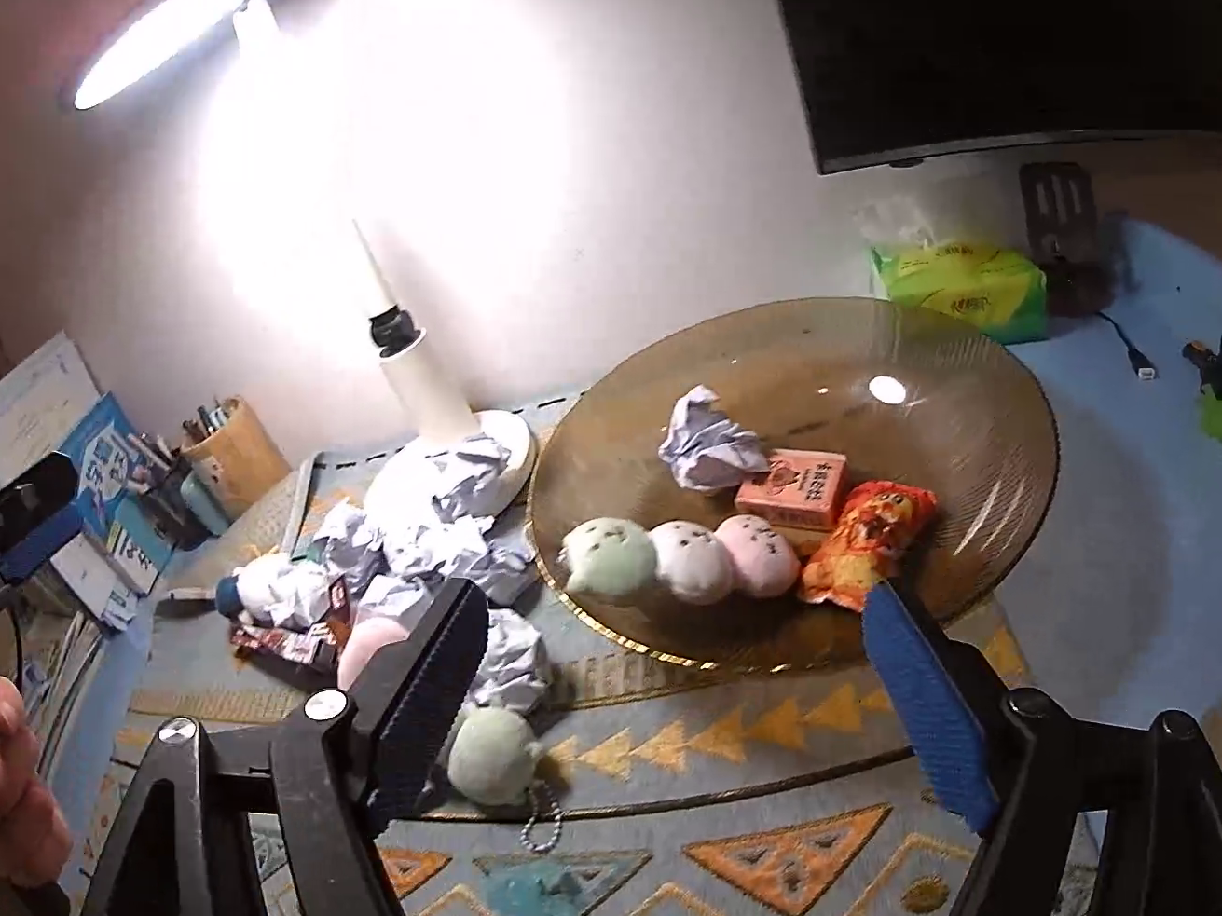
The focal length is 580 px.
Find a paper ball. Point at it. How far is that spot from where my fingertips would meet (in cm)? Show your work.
Where the fingertips would meet: at (676, 589), depth ≈ 12.9 cm
Paper ball: at (713, 446), depth ≈ 32.7 cm
Forward = object depth - fingertip depth = 32.7 - 12.9 = 19.8 cm
Right of the fingertips ≈ 2.2 cm
Down from the fingertips ≈ -2.8 cm
Distance = √(forward² + right² + down²) = √(19.8² + 2.2² + (-2.8)²) = 20.1 cm
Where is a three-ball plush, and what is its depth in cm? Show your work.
Position in the image: (685, 560)
Edge pixels: (656, 568), (731, 555)
Span in pixels = √((731 - 656)² + (568 - 555)²) = 76 px
Real span ≈ 3.5 cm
Distance = focal length × real span / span in pixels = 580 × 3.5 / 76 = 26.7 cm
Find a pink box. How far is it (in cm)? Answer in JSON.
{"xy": [791, 486], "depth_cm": 31.7}
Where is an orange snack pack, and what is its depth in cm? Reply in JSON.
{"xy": [867, 540], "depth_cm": 26.7}
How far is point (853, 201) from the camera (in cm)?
43.4
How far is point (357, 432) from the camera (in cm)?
53.0
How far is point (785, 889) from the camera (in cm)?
17.0
